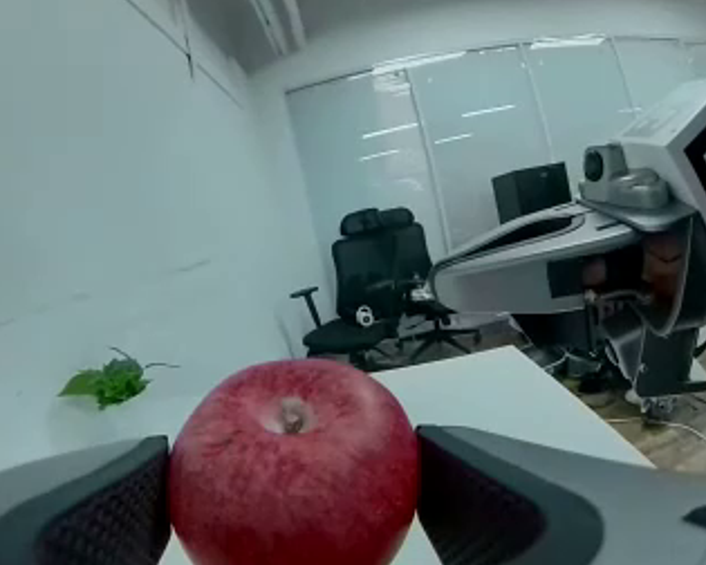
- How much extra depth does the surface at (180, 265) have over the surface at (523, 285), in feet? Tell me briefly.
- About 2.9 ft further away.
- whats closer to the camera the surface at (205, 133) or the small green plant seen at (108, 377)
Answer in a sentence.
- The small green plant seen at (108, 377) is nearer the lens.
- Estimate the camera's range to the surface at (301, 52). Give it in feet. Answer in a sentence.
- The surface at (301, 52) sits about 8.4 ft away.
